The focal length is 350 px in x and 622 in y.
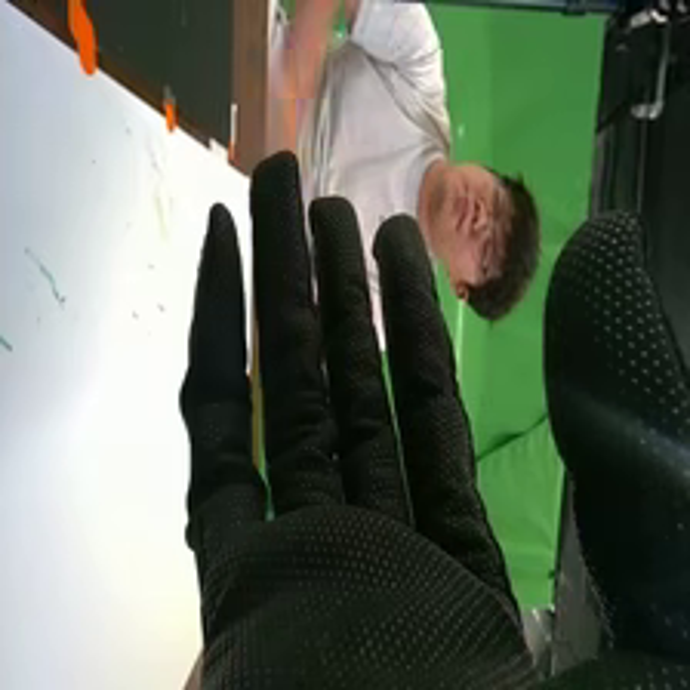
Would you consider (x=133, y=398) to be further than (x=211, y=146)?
No

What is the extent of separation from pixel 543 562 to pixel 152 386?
5.480ft

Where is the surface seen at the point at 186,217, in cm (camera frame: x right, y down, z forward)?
(-14.4, -6.3, 30.8)

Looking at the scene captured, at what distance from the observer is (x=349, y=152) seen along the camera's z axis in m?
0.83

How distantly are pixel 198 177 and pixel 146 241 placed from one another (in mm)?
85

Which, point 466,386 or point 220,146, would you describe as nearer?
point 220,146

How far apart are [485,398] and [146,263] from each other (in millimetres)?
1487

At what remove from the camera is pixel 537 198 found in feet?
4.43

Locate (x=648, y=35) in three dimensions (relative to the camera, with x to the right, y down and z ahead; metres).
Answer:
(1.853, -1.069, 2.137)

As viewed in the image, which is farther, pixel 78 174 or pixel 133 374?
pixel 133 374

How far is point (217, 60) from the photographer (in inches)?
14.03

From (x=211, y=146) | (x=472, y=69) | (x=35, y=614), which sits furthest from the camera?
(x=472, y=69)

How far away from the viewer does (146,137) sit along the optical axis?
25.0cm

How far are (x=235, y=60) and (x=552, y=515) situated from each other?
1610 millimetres

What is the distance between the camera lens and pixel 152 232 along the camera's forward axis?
10.33 inches

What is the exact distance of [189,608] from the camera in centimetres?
33.8

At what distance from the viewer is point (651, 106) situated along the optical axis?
2.03 meters

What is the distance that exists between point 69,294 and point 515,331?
4.985 feet

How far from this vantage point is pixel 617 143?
7.646 ft

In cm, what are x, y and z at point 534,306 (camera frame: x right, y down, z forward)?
(75.9, -8.4, 141.3)

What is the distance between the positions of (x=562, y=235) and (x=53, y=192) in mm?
1558

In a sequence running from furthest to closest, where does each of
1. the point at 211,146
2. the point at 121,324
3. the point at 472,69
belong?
the point at 472,69 → the point at 211,146 → the point at 121,324

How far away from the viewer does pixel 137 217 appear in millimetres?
244
